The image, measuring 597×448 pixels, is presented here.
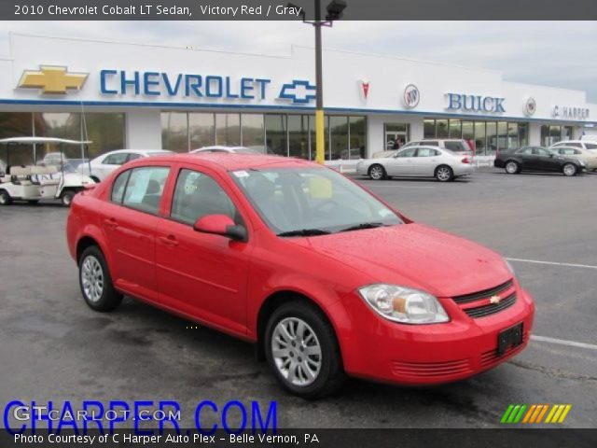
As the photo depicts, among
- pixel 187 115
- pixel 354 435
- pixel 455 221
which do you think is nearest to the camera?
pixel 354 435

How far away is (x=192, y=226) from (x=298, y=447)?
80.5 inches

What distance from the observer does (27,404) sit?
395 centimetres

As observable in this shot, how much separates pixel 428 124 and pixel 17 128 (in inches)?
915

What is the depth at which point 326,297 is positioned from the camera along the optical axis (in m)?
3.81

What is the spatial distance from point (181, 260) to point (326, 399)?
1.63m

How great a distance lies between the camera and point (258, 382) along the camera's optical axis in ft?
14.1

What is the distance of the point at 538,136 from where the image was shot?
46031 mm

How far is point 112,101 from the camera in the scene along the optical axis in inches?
878

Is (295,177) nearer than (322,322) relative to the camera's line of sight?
No

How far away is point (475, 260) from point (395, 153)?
2296cm

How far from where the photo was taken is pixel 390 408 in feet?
12.8

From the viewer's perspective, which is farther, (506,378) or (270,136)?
(270,136)

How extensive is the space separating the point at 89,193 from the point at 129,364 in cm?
243

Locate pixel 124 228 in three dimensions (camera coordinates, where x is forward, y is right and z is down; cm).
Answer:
(551, -156, 4)

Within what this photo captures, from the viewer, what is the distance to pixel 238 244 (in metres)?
4.41

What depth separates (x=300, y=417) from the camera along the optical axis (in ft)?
12.3

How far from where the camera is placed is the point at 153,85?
23062 millimetres

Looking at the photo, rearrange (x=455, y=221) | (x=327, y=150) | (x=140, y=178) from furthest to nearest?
(x=327, y=150)
(x=455, y=221)
(x=140, y=178)

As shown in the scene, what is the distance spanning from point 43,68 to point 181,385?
19.2 m

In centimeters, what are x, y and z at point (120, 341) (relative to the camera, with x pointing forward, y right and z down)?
(517, -149, 98)

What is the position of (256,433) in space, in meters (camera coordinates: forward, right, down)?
(3.61, -0.24, 1.23)

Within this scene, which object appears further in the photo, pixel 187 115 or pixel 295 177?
pixel 187 115
